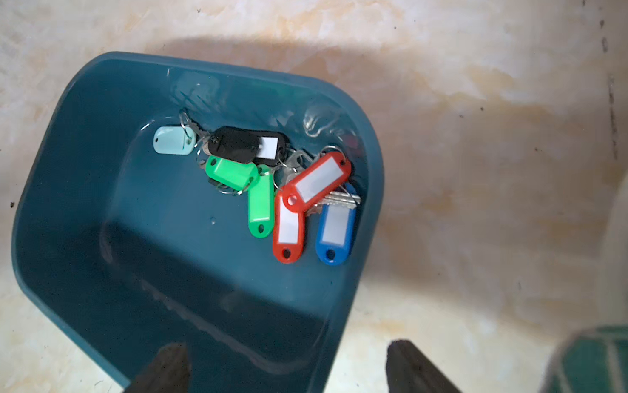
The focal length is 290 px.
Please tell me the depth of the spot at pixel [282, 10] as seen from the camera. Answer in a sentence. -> The spot at pixel [282, 10] is at a depth of 23.5 cm.
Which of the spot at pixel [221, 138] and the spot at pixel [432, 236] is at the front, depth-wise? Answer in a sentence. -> Of the spot at pixel [221, 138] and the spot at pixel [432, 236], the lower depth value goes to the spot at pixel [432, 236].
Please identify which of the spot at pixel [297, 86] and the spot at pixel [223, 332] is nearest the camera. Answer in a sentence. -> For the spot at pixel [297, 86] versus the spot at pixel [223, 332], closer to the camera is the spot at pixel [297, 86].
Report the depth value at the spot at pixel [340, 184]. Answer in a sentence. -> Looking through the camera, the spot at pixel [340, 184] is about 18.3 cm away.
